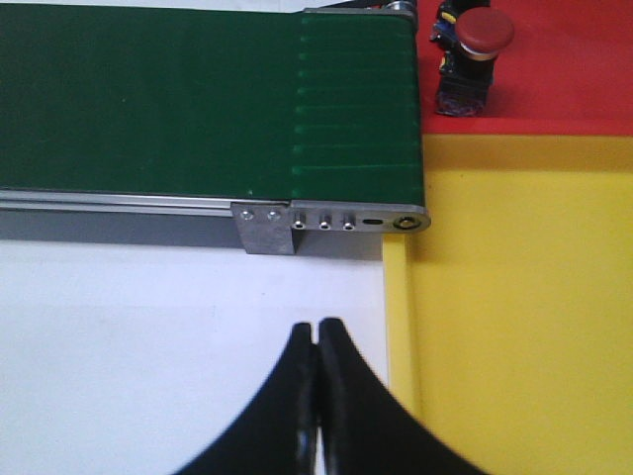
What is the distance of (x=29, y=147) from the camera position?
0.298 meters

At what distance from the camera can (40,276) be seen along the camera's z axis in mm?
341

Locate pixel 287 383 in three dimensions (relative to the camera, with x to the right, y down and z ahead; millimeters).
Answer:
(-6, 27, 85)

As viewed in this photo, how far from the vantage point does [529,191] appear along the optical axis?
1.168 ft

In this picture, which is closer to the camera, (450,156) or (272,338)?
(272,338)

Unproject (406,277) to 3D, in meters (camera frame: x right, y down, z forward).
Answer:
(0.054, 0.032, 0.306)

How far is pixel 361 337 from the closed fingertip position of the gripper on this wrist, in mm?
205

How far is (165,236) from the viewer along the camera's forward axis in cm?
35.4

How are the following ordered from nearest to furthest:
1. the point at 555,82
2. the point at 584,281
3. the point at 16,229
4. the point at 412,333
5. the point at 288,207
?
the point at 288,207 < the point at 412,333 < the point at 584,281 < the point at 16,229 < the point at 555,82

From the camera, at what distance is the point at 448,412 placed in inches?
11.42

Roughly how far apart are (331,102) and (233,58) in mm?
75

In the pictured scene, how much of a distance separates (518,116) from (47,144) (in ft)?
1.108

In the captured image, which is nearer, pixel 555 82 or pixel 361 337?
pixel 361 337

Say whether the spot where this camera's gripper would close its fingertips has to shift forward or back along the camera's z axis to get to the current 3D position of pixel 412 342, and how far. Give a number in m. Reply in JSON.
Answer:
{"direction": "forward", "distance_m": 0.178}

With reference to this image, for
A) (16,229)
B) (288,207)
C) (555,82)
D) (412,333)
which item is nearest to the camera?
(288,207)

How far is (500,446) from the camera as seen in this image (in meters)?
0.281

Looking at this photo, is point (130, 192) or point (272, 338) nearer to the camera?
point (130, 192)

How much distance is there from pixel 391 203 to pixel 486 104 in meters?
0.173

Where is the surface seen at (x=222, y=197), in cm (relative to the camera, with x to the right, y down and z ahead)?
(-5.7, -1.7, 28.2)

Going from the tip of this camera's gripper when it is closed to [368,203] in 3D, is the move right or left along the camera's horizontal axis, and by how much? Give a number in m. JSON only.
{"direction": "right", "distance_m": 0.027}

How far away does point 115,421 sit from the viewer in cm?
29.7

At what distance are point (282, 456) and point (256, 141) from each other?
25.1 centimetres

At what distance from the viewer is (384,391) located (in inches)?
3.25

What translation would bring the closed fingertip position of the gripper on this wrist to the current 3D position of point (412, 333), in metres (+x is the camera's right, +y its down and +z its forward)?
(0.057, 0.034, 0.183)

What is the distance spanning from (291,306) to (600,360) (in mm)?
196

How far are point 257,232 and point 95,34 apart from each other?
181mm

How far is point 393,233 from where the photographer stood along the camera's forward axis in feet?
0.968
